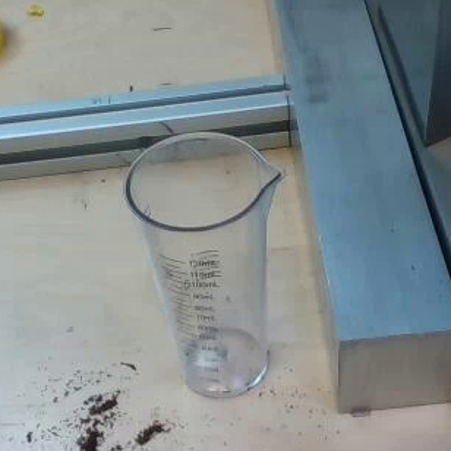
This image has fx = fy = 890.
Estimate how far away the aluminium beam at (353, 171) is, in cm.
40.9
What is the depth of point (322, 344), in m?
0.415
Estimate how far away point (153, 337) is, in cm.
42.7
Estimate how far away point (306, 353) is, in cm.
41.3
